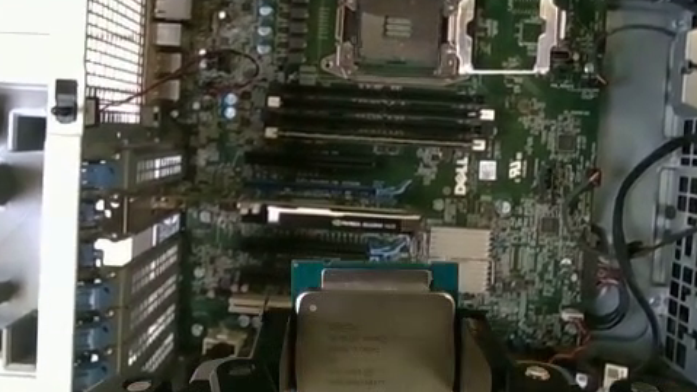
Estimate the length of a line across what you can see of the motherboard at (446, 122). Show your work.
Actual size ~ 29.8 cm
Edge pixels: (170, 122), (597, 122)
Size in the image = 597 - 170 = 427 px
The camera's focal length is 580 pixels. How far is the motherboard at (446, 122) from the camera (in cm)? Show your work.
Distance = focal length * actual size / size in the image = 580 * 29.8 / 427 = 40.5 cm
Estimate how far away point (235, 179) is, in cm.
40.5
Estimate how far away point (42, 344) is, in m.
0.258
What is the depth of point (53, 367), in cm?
25.9
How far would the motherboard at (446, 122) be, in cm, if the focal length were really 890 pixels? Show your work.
Distance = focal length * actual size / size in the image = 890 * 29.8 / 427 = 62.1 cm
